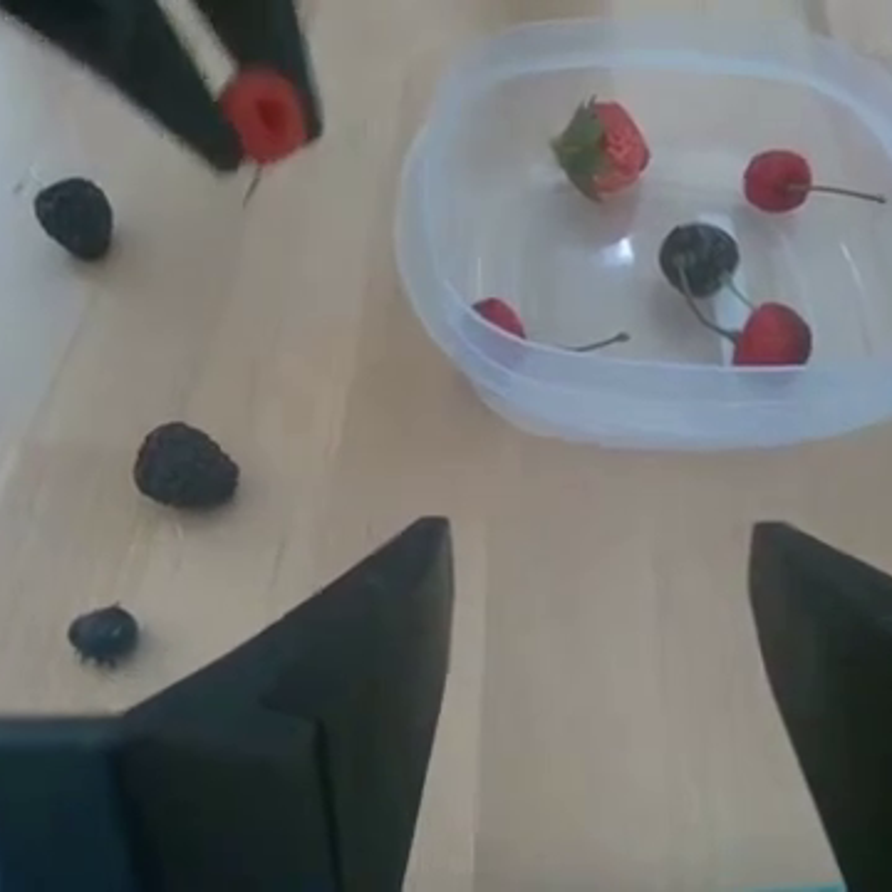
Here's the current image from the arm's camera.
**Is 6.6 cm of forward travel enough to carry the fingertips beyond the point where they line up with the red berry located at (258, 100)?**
No.

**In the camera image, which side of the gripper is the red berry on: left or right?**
Left.

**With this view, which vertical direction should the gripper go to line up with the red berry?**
Up.

